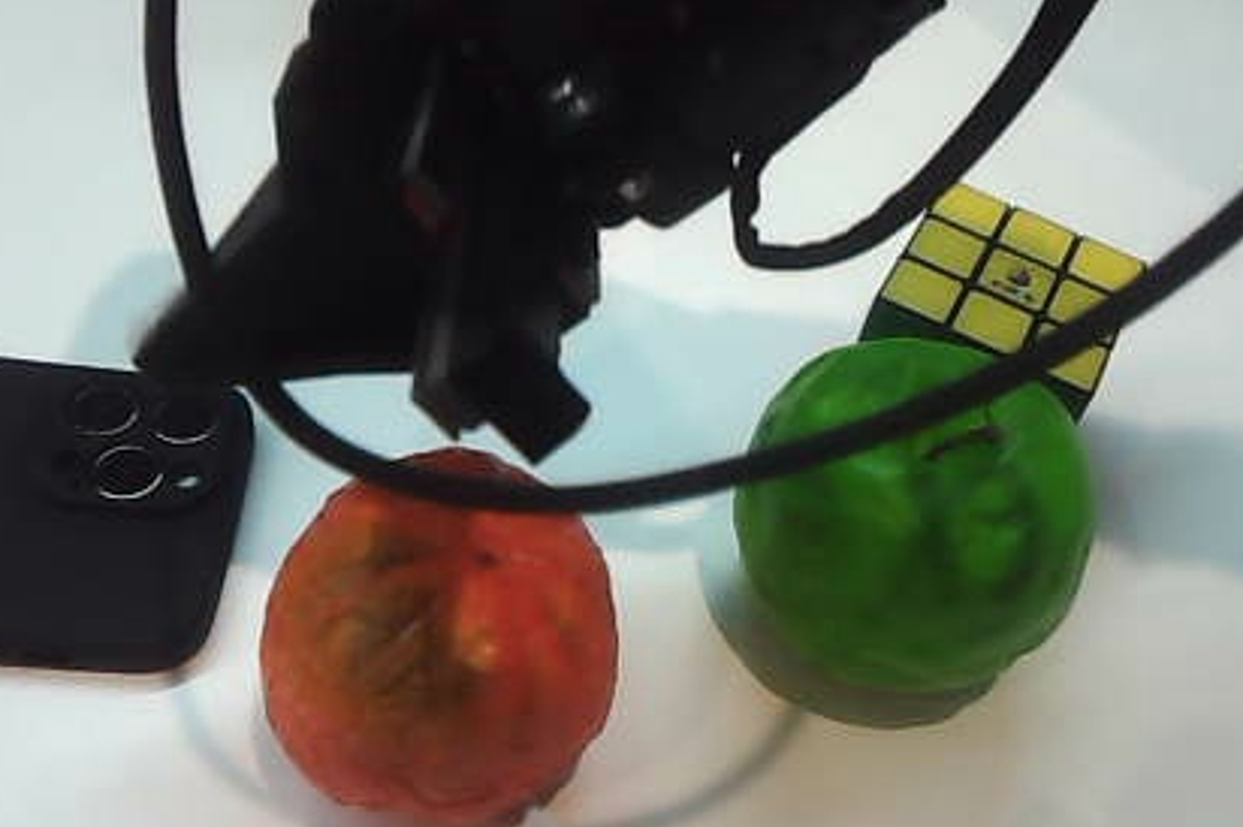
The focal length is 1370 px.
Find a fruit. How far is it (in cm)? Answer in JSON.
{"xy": [441, 644], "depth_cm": 25.0}
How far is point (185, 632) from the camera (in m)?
0.31
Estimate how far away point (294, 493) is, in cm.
34.1
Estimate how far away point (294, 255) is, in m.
0.23
